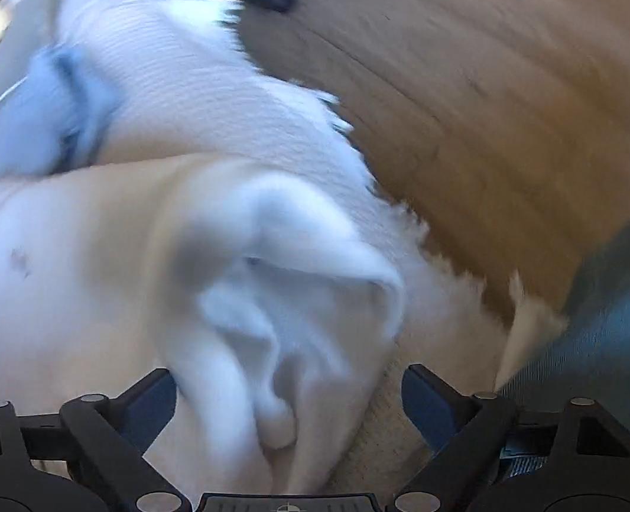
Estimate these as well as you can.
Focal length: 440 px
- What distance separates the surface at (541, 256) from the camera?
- 46.8 cm.
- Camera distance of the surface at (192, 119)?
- 27.1 cm.
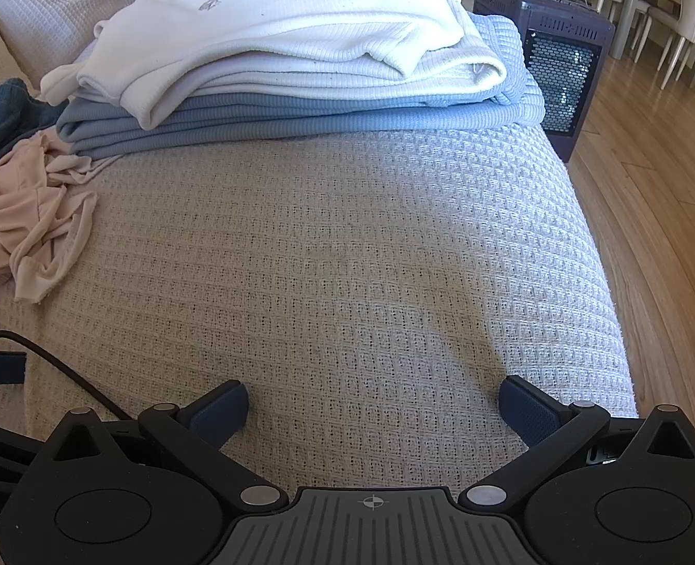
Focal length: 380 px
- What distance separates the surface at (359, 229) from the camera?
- 18.2 cm.
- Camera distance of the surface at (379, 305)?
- 16.2 cm.
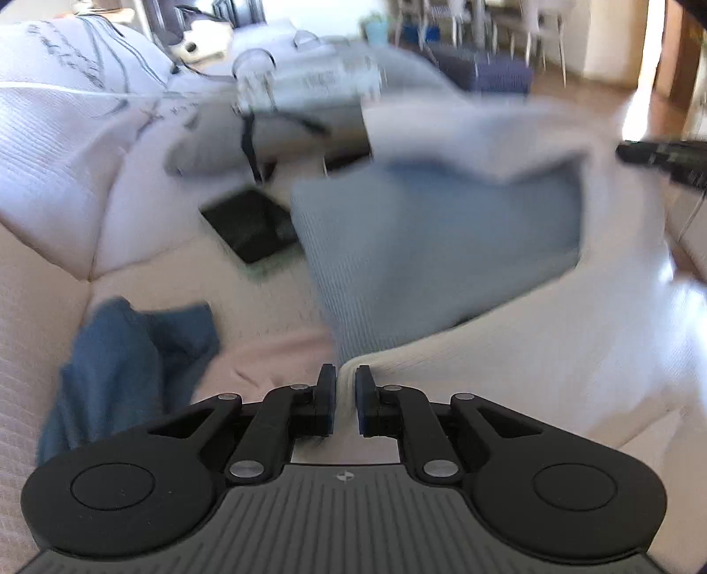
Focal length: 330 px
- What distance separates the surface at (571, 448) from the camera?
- 5.7 cm.
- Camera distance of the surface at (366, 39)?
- 249.1 cm.
